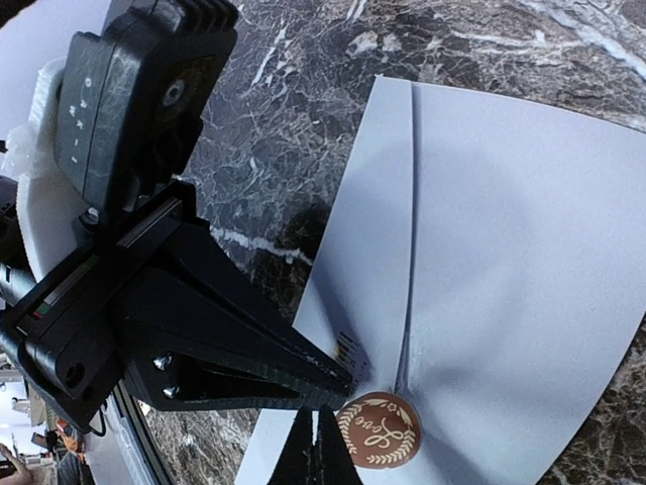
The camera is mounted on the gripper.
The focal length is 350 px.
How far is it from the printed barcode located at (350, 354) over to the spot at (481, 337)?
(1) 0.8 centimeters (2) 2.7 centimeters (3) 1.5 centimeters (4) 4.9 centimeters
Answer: 4
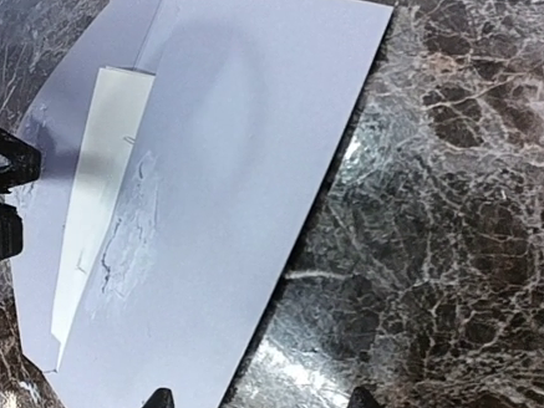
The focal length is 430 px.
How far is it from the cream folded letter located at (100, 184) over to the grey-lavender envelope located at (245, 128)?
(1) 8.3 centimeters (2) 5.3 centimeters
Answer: 1
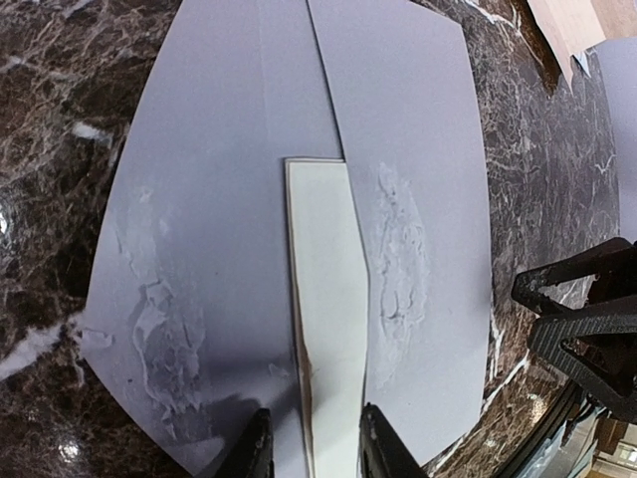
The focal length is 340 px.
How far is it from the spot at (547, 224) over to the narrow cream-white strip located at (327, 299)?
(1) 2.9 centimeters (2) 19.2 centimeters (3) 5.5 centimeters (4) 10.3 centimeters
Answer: 2
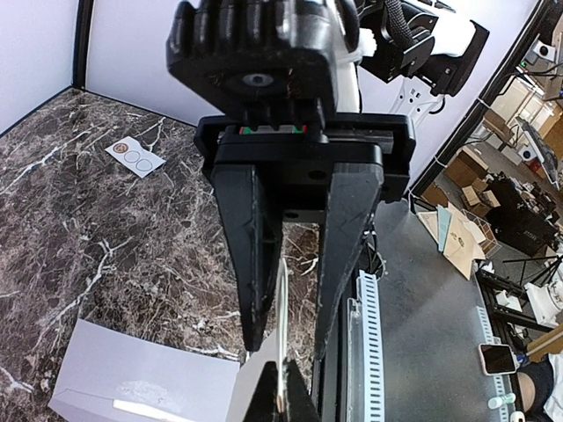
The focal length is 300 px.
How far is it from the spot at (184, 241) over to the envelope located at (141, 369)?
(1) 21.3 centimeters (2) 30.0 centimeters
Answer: 1
